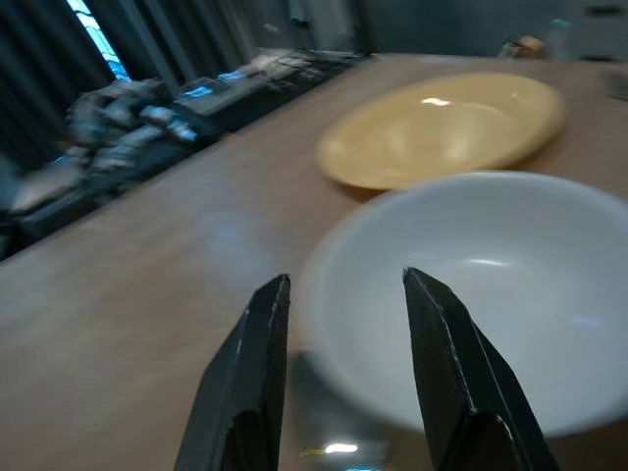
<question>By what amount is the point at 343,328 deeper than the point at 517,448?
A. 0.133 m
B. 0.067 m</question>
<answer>A.</answer>
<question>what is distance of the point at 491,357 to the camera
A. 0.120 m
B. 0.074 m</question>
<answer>B.</answer>
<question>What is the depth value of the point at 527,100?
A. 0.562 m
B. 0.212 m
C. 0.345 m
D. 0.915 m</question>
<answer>C.</answer>
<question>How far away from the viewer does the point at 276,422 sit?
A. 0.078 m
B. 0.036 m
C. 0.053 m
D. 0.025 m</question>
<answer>A.</answer>
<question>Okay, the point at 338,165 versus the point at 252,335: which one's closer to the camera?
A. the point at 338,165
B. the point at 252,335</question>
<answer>B.</answer>
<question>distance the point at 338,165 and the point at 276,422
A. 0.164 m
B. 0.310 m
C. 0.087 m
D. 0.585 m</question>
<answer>B.</answer>
